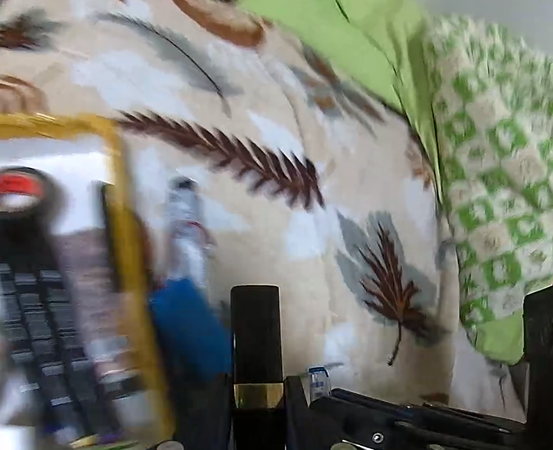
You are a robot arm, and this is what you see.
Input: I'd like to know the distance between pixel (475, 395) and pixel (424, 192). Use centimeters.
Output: 25.3 cm.
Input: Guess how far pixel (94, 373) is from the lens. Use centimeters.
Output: 15.5 cm.
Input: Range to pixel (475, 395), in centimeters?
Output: 30.0 cm.
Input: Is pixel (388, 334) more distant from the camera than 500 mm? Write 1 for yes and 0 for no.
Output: 0
